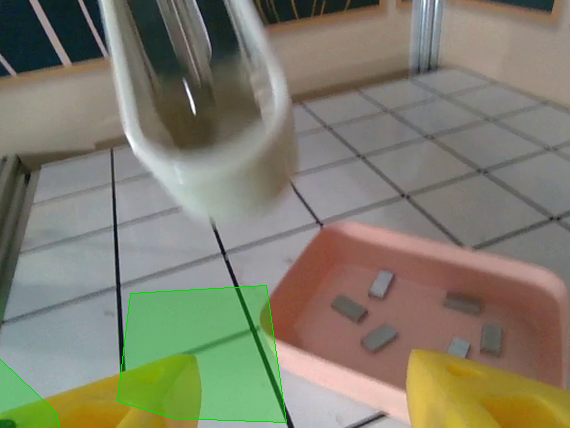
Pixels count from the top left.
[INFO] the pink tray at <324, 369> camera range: 25.8cm
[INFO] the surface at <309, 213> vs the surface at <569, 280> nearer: The surface at <569, 280>
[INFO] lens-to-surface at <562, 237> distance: 36.9cm
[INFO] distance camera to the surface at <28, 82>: 60.9cm
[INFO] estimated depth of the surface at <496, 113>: 58.2cm
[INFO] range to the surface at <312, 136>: 58.8cm
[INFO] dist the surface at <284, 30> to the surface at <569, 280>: 56.0cm
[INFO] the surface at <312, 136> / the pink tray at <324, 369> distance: 38.8cm
